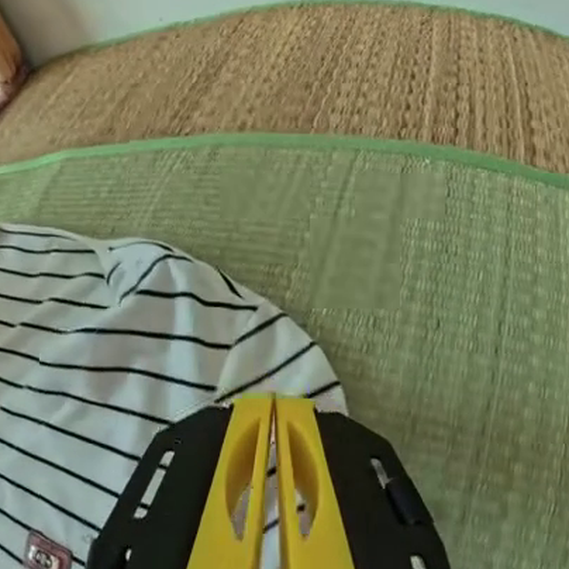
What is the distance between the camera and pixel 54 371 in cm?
21.3

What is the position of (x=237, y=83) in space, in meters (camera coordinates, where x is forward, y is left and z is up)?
(0.333, 0.038, 0.177)

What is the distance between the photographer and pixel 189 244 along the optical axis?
0.242 metres

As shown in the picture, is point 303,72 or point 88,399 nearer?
point 88,399

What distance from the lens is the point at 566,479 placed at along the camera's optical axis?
13.2cm

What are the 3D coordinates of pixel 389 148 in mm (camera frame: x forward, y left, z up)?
(250, -66, 89)

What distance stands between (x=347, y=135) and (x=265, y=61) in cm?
14.2

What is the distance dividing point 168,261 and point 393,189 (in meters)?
0.135

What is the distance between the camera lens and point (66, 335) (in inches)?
8.81

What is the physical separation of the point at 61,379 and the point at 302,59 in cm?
31.5

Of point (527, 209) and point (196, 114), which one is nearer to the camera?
point (527, 209)

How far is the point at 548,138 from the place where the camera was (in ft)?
0.778

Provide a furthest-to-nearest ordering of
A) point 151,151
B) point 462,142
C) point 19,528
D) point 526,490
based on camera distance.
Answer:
point 151,151, point 462,142, point 19,528, point 526,490

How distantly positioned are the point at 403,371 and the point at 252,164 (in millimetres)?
169

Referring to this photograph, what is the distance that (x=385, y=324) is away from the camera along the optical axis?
0.188 m

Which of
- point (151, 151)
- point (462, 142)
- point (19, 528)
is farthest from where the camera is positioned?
point (151, 151)

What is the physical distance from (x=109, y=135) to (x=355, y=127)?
0.719ft

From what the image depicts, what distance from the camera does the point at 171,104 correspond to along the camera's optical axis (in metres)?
0.342

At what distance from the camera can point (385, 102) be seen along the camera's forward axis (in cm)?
27.8

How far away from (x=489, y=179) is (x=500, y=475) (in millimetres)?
168

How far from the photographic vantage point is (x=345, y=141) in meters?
0.261

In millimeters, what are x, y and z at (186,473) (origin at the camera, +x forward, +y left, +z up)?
(79, 22, -42)

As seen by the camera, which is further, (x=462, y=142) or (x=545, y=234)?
(x=462, y=142)
